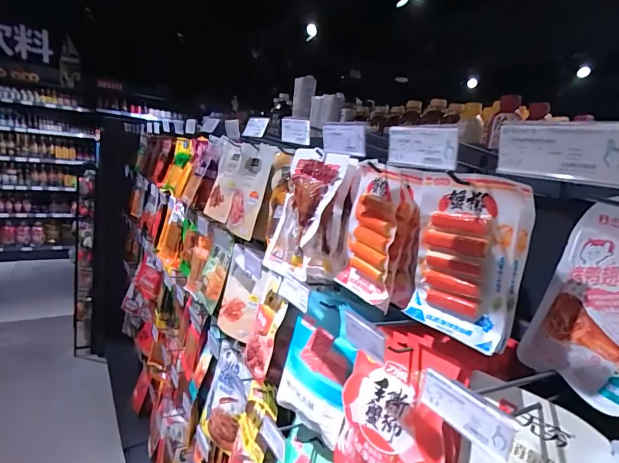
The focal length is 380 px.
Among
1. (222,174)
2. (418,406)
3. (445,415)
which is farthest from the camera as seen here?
(222,174)

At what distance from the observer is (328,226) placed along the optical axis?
69.7cm

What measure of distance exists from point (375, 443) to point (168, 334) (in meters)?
1.342

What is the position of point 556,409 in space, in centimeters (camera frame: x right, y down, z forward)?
(29.8, 21.5, 45.9)

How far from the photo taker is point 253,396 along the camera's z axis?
966mm

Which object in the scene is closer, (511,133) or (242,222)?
(511,133)

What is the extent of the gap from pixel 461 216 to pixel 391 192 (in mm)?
108

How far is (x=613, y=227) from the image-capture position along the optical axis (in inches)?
19.56

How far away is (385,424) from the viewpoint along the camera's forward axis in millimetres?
569

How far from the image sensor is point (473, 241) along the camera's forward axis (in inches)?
18.86

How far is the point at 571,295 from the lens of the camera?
0.499 metres

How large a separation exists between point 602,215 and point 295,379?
567 millimetres

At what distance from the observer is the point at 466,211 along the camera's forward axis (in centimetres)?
49.7

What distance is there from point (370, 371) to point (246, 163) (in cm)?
58.5

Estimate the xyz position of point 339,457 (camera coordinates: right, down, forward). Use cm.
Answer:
(5.1, 38.1, 64.2)

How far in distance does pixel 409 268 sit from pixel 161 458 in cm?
159.8

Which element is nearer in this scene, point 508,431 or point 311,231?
point 508,431

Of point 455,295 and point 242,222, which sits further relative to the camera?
point 242,222

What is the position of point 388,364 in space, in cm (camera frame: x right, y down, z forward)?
(12.3, 20.7, 59.1)

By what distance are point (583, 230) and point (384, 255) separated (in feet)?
0.906

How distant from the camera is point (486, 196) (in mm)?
478

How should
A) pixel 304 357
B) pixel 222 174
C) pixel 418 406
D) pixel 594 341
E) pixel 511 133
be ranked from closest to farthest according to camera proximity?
1. pixel 511 133
2. pixel 594 341
3. pixel 418 406
4. pixel 304 357
5. pixel 222 174

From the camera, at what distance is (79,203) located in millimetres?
2509
